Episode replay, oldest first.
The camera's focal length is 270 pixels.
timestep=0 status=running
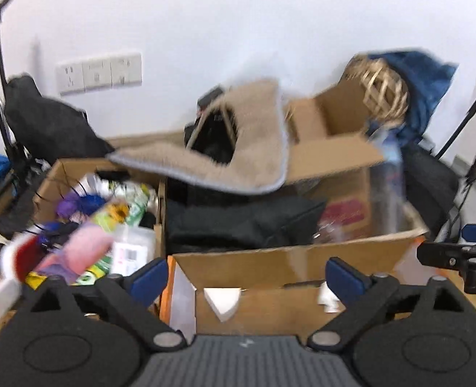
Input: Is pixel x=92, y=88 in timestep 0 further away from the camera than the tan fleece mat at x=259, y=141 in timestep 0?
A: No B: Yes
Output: B: Yes
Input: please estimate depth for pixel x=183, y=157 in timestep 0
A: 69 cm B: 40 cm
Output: B: 40 cm
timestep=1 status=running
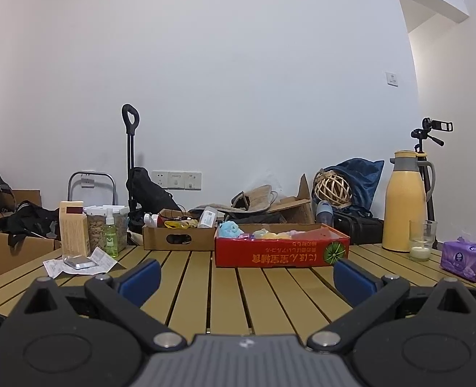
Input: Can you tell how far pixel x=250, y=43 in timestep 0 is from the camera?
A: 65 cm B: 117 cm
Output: A: 65 cm
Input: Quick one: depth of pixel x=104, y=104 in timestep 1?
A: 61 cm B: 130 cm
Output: B: 130 cm
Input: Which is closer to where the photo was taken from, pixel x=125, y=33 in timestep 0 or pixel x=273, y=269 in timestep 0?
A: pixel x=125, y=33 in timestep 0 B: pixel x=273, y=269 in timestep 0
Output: B: pixel x=273, y=269 in timestep 0
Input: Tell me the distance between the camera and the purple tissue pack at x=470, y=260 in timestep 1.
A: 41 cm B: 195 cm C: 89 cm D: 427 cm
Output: A: 41 cm
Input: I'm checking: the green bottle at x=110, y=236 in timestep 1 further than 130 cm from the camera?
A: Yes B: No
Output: B: No
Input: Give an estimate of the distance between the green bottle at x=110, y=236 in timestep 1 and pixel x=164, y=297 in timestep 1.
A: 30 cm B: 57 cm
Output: A: 30 cm
